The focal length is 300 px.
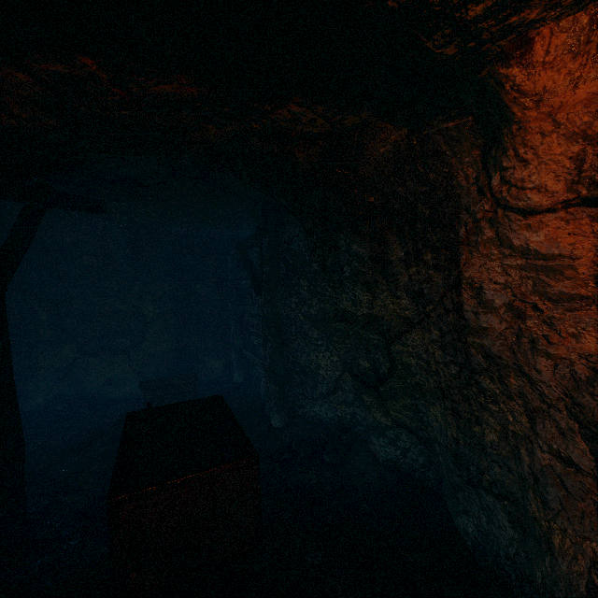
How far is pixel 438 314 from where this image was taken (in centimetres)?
332

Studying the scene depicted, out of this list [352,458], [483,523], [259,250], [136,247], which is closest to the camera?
[483,523]

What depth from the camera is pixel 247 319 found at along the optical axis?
28.0ft

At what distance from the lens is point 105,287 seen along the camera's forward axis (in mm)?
7855

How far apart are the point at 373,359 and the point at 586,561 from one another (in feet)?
8.47

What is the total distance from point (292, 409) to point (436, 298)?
4442mm

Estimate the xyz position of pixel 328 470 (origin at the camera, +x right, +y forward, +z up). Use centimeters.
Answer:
(46, 463, -265)

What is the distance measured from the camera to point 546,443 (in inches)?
93.0

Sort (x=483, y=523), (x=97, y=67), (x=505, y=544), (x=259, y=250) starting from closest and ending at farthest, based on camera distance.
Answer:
1. (x=97, y=67)
2. (x=505, y=544)
3. (x=483, y=523)
4. (x=259, y=250)

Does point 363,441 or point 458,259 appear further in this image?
point 363,441

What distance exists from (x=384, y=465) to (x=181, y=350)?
252 inches

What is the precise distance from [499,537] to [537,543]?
506 mm

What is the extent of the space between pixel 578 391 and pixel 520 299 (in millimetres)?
750

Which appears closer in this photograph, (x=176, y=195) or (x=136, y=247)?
(x=176, y=195)

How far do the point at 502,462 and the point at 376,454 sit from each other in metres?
2.35

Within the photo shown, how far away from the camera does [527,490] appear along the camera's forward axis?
99.7 inches

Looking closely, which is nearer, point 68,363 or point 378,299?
point 378,299

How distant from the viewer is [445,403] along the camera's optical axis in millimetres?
3480

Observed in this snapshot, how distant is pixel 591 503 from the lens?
2043mm

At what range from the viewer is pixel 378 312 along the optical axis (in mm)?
3986

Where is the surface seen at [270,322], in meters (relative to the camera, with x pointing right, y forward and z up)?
(-0.57, 6.02, -0.48)

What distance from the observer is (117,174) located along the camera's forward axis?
14.1 feet

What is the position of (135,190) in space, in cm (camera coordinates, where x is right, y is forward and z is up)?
(-258, 474, 173)
